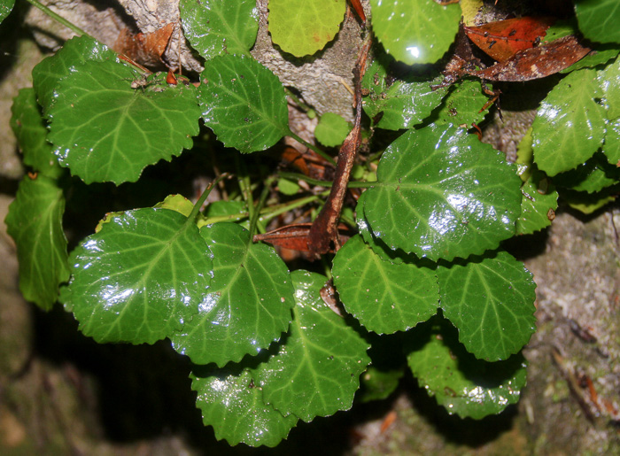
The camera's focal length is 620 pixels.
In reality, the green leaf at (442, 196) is 0.042 meters wide.
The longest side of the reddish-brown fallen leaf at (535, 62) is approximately 0.042 meters.
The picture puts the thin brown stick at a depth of 0.218 meters.
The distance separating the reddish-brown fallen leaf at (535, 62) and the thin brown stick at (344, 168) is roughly 0.073 meters.
